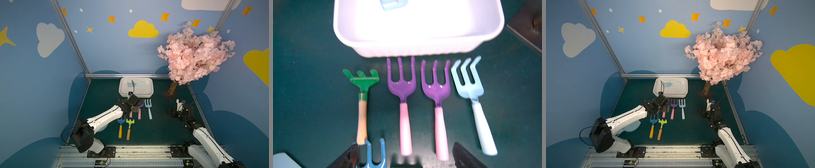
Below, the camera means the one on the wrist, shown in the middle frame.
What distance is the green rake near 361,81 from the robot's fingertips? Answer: Approx. 18.2 centimetres
